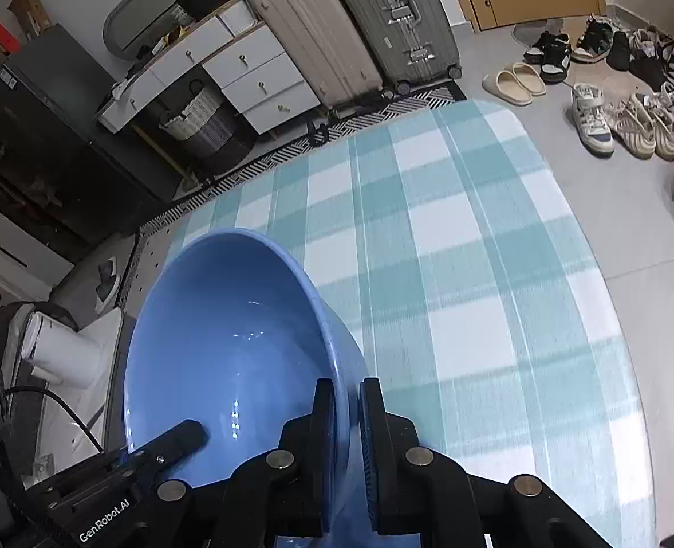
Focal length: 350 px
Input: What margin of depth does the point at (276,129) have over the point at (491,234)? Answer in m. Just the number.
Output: 1.360
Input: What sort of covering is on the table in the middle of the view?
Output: A teal and white checked tablecloth
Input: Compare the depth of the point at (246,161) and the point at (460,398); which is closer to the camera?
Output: point at (460,398)
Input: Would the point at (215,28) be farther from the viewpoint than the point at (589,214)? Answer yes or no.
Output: yes
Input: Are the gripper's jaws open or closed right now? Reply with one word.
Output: Closed
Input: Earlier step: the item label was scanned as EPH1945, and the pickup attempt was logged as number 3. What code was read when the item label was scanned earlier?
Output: EPH1945
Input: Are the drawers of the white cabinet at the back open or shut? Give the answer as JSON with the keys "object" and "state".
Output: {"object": "white cabinet drawers", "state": "shut"}
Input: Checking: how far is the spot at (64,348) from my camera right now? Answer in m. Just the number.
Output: 0.702
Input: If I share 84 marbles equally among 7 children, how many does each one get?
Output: Each child gets 12 marbles.
